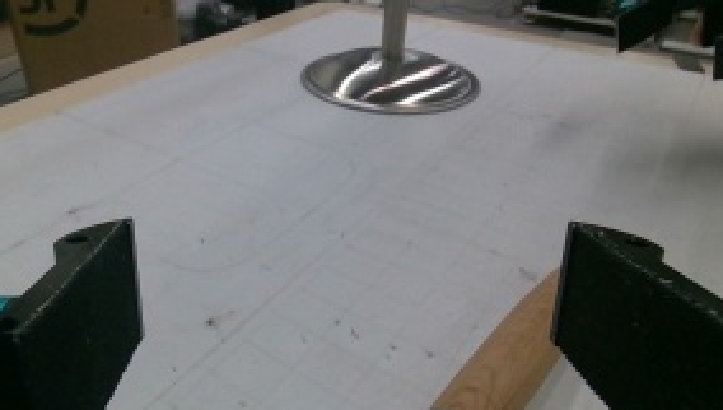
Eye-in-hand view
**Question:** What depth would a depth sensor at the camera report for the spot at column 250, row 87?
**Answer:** 450 mm.

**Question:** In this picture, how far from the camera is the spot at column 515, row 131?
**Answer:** 408 mm.

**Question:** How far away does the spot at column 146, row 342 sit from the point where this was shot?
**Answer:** 211 mm.

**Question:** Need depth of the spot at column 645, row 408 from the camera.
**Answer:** 86 mm.

